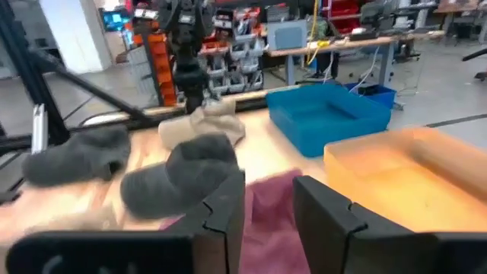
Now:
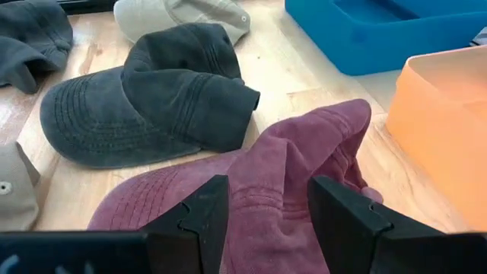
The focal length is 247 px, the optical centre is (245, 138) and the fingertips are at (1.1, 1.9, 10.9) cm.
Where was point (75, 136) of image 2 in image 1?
[140, 200]
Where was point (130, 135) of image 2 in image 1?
[170, 198]
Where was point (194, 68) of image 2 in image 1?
[207, 159]
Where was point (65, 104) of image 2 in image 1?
[134, 184]
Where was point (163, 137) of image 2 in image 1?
[189, 198]
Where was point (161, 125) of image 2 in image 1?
[188, 191]
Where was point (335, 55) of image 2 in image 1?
[299, 146]
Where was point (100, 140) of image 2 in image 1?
[153, 201]
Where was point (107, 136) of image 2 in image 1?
[158, 199]
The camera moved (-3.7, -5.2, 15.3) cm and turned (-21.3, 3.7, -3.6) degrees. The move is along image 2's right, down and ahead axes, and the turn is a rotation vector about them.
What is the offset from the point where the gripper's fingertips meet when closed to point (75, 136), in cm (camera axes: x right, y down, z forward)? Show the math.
Same point in image 1: (140, 200)
Lens distortion: small
With the camera's turn undone = (140, 200) rotated by (21.3, -3.7, 3.6) degrees = (122, 100)
Shift in x = 122 - 75 = 47 px
Pixels from centre = 122 - 245 = -123 px
Depth = (focal length × move right - pixels from centre × move ahead) / shift = (247 × (-3.7) - (-123) × 15.3) / 47 = (-913.9 - (-1881.9)) / 47 = 968 / 47 = 20.6 cm
Right of the camera = (x - centre x) × depth / focal length = (75 - 245) × 20.6 / 247 = -14.2 cm
Down from the camera = (y - centre y) × depth / focal length = (136 - 138) × 20.6 / 247 = -0.2 cm
From the fingertips = (right, down, depth) - fingertips = (-14.2, -0.2, 20.6) - (1.1, 1.9, 10.9) = (-15.3, -2.1, 9.7) cm
Is that point where the fingertips would close? no
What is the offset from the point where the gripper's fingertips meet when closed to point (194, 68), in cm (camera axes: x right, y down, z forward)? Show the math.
Same point in image 1: (207, 159)
Lens distortion: small
With the camera's turn undone = (207, 159) rotated by (21.3, -3.7, 3.6) degrees = (190, 62)
Shift in y = 62 - 68 = -6 px, too small to triangulate
Depth by eye ≈ 27.8 cm
Right of the camera = (x - centre x) × depth / focal length = (194 - 245) × 27.8 / 247 = -5.7 cm
Down from the camera = (y - centre y) × depth / focal length = (68 - 138) × 27.8 / 247 = -7.9 cm
From the fingertips = (right, down, depth) - fingertips = (-5.7, -7.9, 27.8) - (1.1, 1.9, 10.9) = (-6.8, -9.8, 16.9) cm
Is that point where the fingertips would close? no
